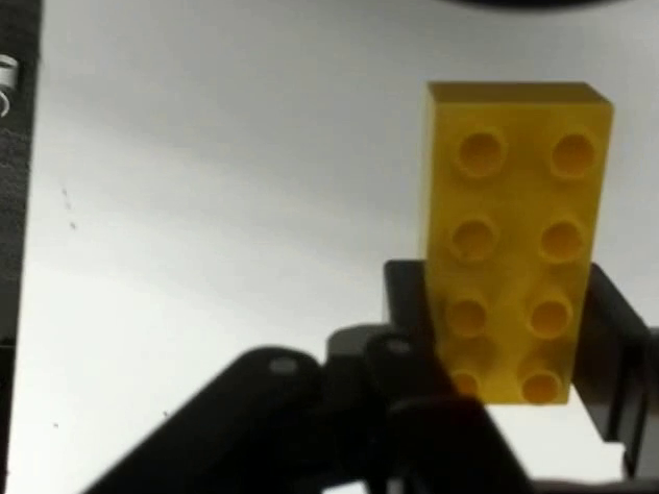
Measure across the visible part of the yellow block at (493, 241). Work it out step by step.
Physical size ≈ 3.0 cm
Opposite edges: (427, 240), (591, 244)
Size in pixels = √((591 − 427)² + (244 − 240)²) = 164 px
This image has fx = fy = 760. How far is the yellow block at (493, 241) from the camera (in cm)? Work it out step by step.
Distance = focal length × physical size ÷ size in pixels = 760 × 3.0 ÷ 164 = 13.9 cm
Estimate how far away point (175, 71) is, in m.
0.25
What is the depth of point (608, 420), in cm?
14.1
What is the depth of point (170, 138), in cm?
26.3
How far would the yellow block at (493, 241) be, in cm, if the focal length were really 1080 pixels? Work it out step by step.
Distance = focal length × physical size ÷ size in pixels = 1080 × 3.0 ÷ 164 = 19.8 cm
